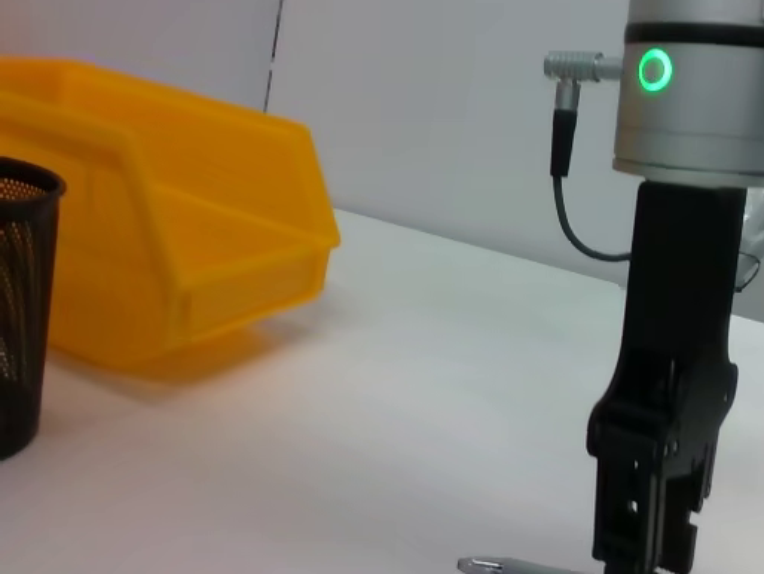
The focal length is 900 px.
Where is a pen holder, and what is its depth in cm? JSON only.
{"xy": [24, 307], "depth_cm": 34.4}
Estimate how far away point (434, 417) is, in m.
0.471
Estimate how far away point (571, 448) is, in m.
0.468
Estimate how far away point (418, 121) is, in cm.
85.9
